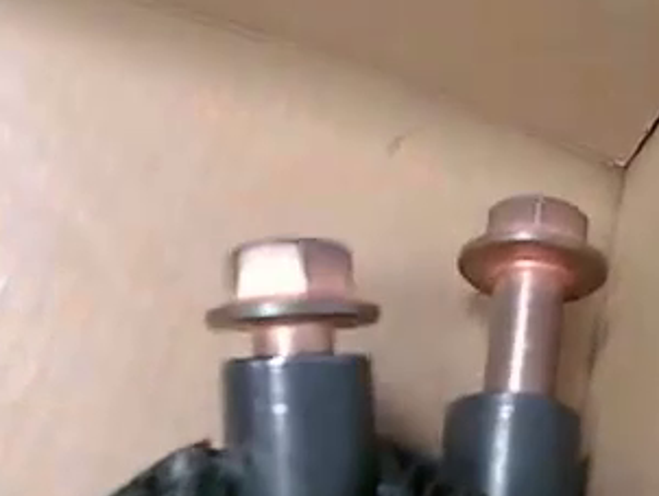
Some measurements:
quick q: the spot at 68,138 farther from cam than the spot at 280,444? Yep.
In this picture, how far from the camera is the spot at 282,363? The camera is 11.7 centimetres from the spot at 282,363.
At what distance from the camera does the spot at 520,97 appear? Maybe 15.7 centimetres.
How far away from the viewer does the spot at 142,357 sit? Depth: 14.0 centimetres.
What's the camera depth reading for the spot at 210,407? Maybe 13.7 centimetres.
What is the distance between the spot at 646,346 and the spot at 68,138, measured point to point? I get 9.0 centimetres.
